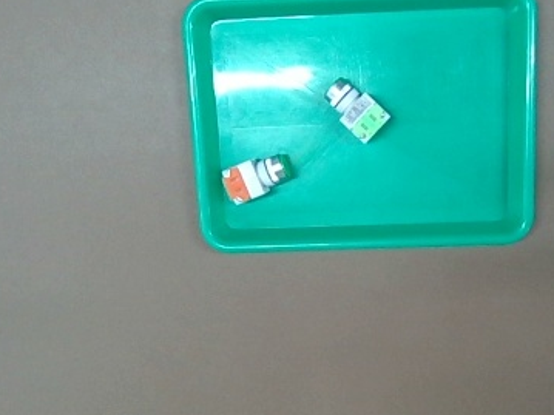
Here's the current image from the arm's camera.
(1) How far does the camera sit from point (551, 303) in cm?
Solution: 60.2 cm
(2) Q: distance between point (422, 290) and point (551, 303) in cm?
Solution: 14.0 cm
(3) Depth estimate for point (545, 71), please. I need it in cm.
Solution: 56.9 cm
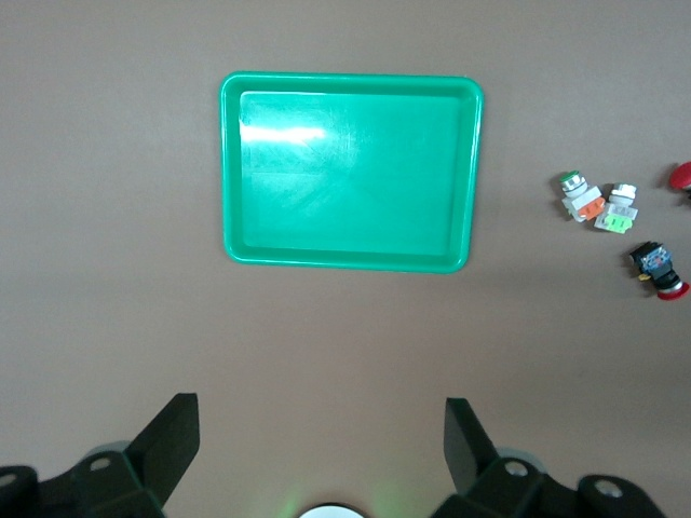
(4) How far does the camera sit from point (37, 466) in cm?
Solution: 71.8 cm
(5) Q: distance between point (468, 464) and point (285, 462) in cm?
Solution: 64.6 cm
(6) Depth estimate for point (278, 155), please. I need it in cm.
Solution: 57.4 cm
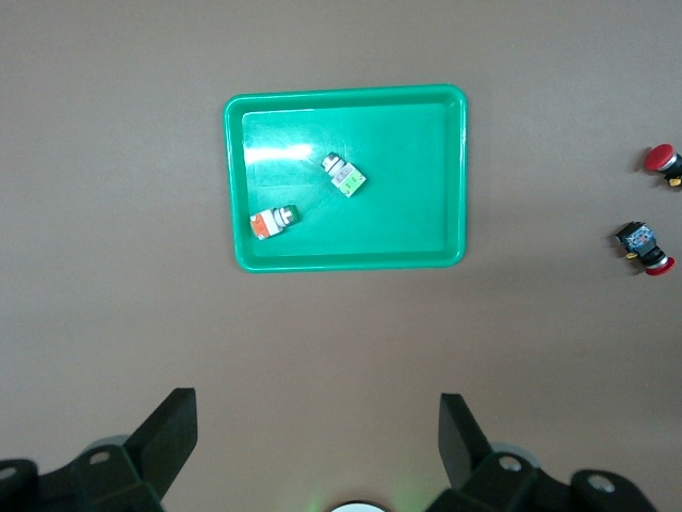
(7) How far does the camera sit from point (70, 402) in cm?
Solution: 69.4 cm
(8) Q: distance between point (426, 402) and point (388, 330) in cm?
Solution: 14.1 cm
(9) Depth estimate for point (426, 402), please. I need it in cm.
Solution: 67.5 cm
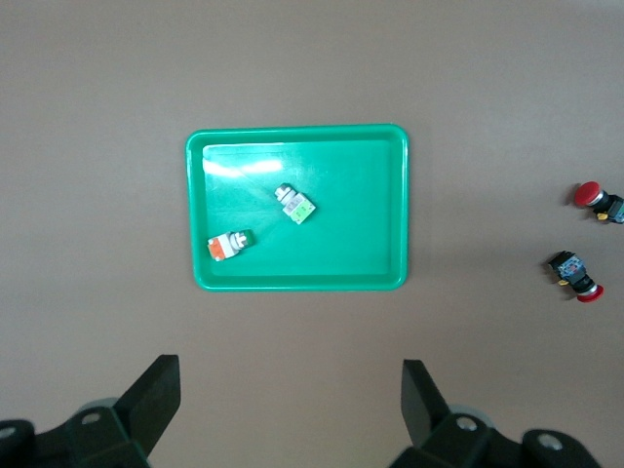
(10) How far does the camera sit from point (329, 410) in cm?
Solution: 65.5 cm
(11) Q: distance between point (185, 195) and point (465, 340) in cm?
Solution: 51.8 cm
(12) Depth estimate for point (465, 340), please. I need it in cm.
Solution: 62.6 cm
